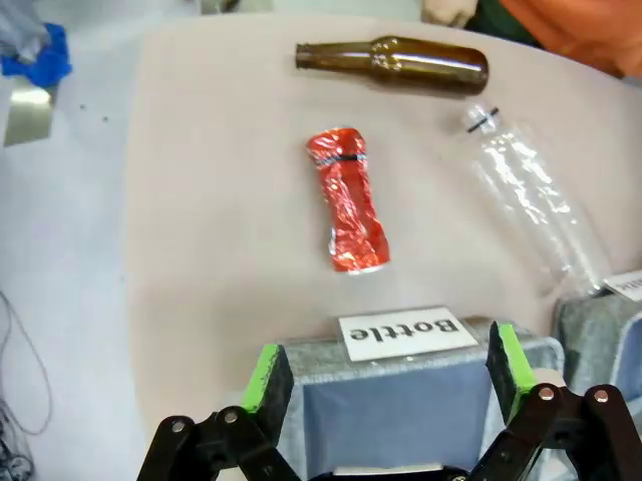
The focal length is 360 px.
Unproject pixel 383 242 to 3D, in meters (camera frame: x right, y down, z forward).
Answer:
(0.054, -0.003, 0.313)

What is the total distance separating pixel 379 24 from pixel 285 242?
0.881 ft

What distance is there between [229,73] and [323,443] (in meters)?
0.392

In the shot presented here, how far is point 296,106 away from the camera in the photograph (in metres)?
0.344

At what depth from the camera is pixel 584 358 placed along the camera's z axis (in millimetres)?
303

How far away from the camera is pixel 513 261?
369 millimetres

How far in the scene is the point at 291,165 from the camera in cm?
34.2

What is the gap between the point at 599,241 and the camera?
1.277ft

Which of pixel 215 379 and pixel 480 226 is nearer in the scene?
pixel 215 379

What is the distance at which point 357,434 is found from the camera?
34.0cm

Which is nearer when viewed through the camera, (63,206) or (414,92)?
(414,92)

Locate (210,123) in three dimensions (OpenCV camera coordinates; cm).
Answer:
(-10.9, -12.0, 33.3)

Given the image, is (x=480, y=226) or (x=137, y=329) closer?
(x=137, y=329)

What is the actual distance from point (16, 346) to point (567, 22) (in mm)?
1500

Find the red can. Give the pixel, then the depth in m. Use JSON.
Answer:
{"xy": [348, 199], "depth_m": 0.301}

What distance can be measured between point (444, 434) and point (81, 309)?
0.928 meters

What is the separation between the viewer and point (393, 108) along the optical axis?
0.355 metres

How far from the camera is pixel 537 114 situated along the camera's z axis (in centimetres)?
37.9
